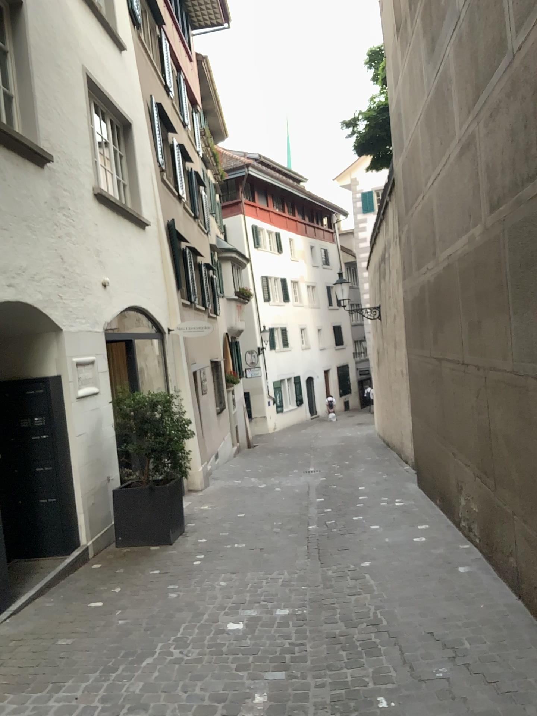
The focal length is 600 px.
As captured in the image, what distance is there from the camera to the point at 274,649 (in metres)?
3.50

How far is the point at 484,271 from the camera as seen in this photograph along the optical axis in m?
3.82

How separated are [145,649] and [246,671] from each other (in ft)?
2.37

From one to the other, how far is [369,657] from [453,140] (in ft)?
11.5

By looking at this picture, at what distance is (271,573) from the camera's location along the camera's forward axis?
4.87 m

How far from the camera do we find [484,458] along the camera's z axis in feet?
14.1

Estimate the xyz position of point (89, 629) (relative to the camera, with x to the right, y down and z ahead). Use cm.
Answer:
(-119, 181, 399)

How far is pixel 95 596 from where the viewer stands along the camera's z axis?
4680 mm

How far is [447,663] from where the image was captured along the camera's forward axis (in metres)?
3.11

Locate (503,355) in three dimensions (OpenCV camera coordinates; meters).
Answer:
(1.40, 0.00, 3.60)

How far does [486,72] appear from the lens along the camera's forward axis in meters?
3.61

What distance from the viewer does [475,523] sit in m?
4.67

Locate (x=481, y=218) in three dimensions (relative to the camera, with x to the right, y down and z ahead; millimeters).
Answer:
(1331, -867, 3787)

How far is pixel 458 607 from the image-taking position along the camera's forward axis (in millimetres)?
3768
